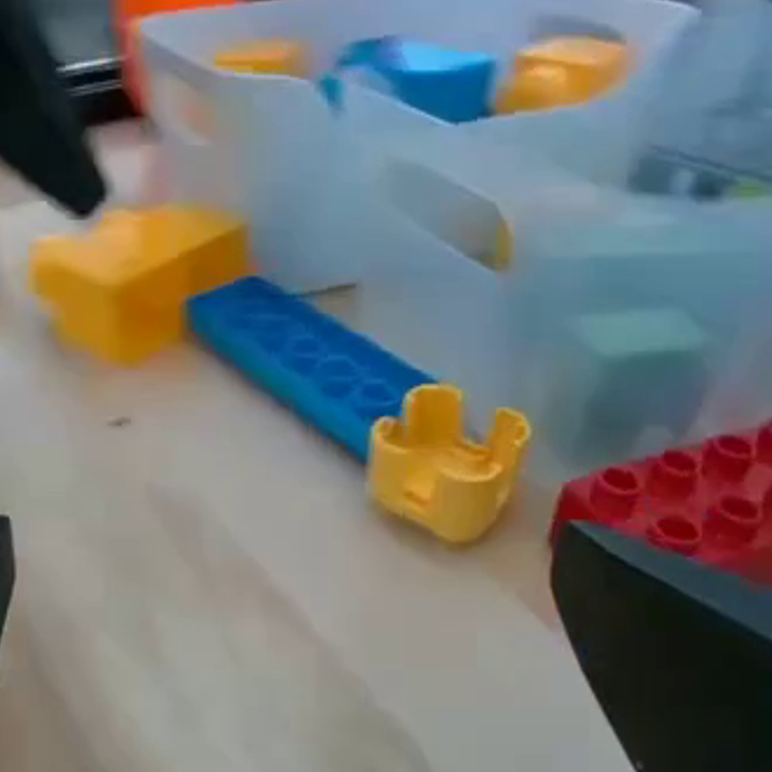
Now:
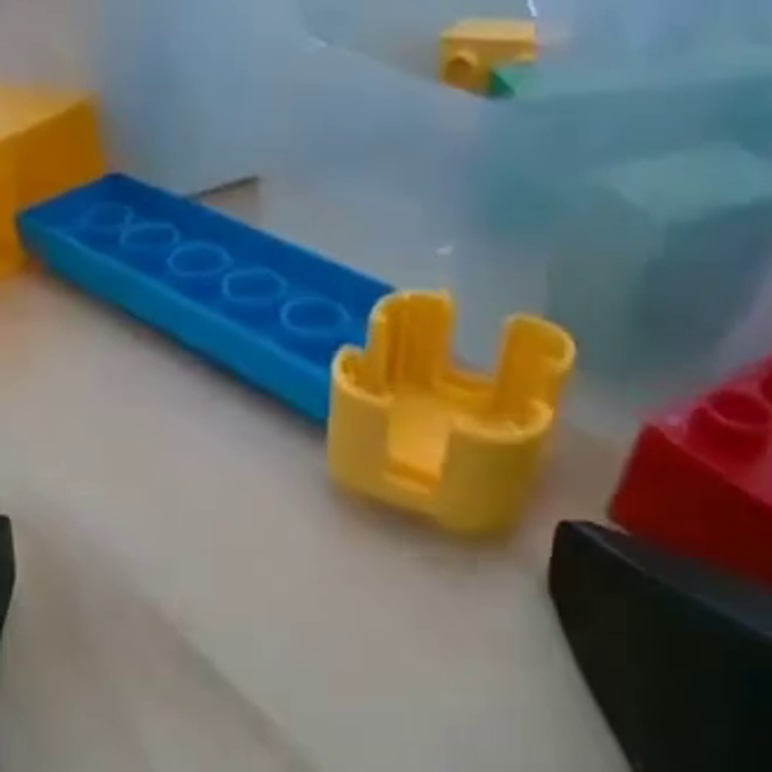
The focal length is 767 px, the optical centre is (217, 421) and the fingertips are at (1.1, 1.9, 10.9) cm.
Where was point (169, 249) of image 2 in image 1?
[285, 335]
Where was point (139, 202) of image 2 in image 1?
[269, 298]
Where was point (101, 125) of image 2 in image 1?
[249, 243]
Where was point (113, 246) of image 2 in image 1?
[247, 329]
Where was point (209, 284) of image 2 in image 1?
[308, 363]
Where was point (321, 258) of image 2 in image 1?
[388, 354]
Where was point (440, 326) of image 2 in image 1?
[453, 409]
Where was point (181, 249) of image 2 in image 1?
[293, 336]
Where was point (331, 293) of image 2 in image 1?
[390, 378]
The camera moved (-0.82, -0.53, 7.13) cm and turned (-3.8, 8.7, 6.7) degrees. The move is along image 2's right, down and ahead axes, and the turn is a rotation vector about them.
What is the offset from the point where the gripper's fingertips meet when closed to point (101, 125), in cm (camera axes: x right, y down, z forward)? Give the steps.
In image 1: (249, 243)
Lens distortion: small
Without the rotation = (249, 243) rotated by (3.8, -8.7, -6.7) degrees = (107, 191)
Parallax in y = 191 - 125 = 66 px
Pixels from centre = 191 - 421 = -230 px
Depth = (focal length · move down - pixels from centre · move ahead) / parallax = (767 · (-0.53) - (-230) · 7.13) / 66 = (-406.51 - (-1639.9)) / 66 = 1233.39 / 66 = 18.7 cm
Right of the camera = (x - centre x) · depth / focal length = (101 - 217) · 18.7 / 767 = -2.8 cm
Down from the camera = (y - centre y) · depth / focal length = (125 - 421) · 18.7 / 767 = -7.2 cm
From the fingertips = (right, down, depth) - fingertips = (-2.8, -7.2, 18.7) - (1.1, 1.9, 10.9) = (-3.9, -9.1, 7.8) cm
Is that point where the fingertips would close? no
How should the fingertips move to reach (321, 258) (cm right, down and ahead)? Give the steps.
In image 1: (388, 354)
Lens distortion: small
Without the rotation = (388, 354) rotated by (3.8, -8.7, -6.7) degrees = (258, 292)
Parallax in x = 258 - 321 = -63 px
Pixels from centre = 258 - 217 = 41 px
Depth = (focal length · move right - pixels from centre · move ahead) / parallax = (767 · (-0.82) - 41 · 7.13) / (-63) = (-628.94 - 292.33) / (-63) = -921.27 / (-63) = 14.6 cm
Right of the camera = (x - centre x) · depth / focal length = (321 - 217) · 14.6 / 767 = 2.0 cm
Down from the camera = (y - centre y) · depth / focal length = (258 - 421) · 14.6 / 767 = -3.1 cm
From the fingertips = (right, down, depth) - fingertips = (2.0, -3.1, 14.6) - (1.1, 1.9, 10.9) = (0.9, -5.0, 3.7) cm
Is that point where the fingertips would close? no
